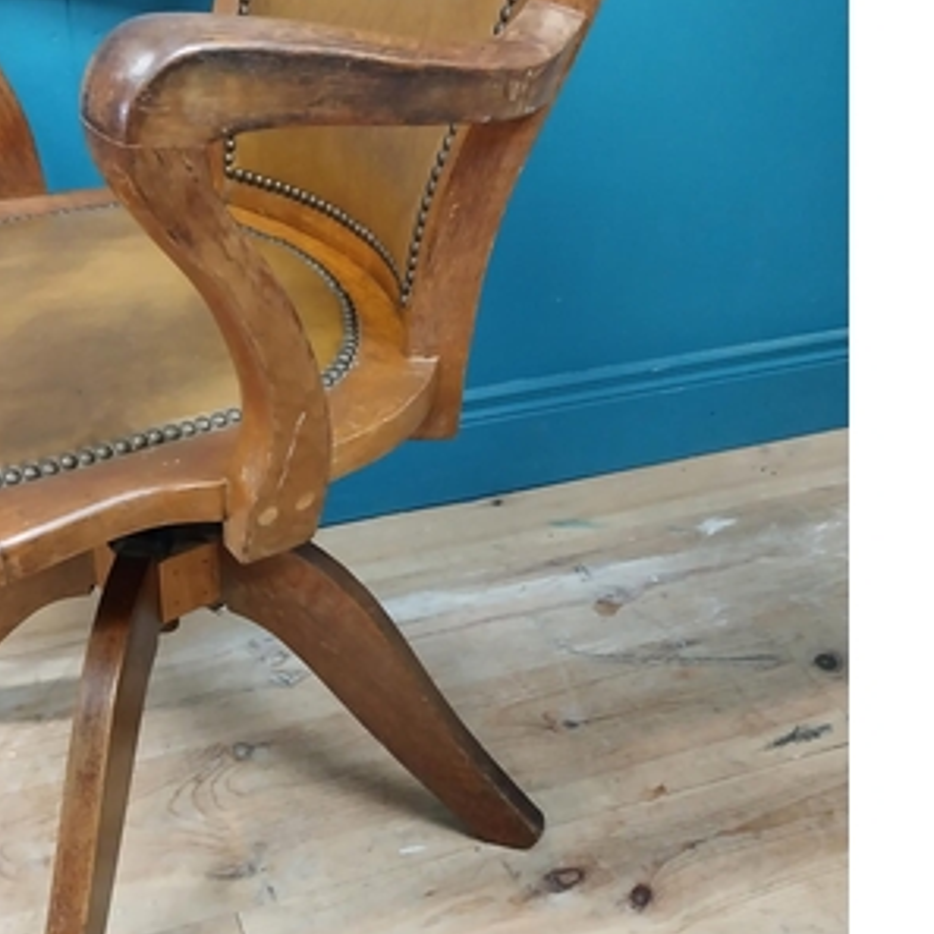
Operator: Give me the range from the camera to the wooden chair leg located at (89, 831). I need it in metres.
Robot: Looks like 1.179 m.
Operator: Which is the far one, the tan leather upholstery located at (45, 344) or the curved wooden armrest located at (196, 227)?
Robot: The tan leather upholstery, I'd say.
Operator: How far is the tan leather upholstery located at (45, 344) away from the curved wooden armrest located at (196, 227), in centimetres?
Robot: It's about 25.5 cm.
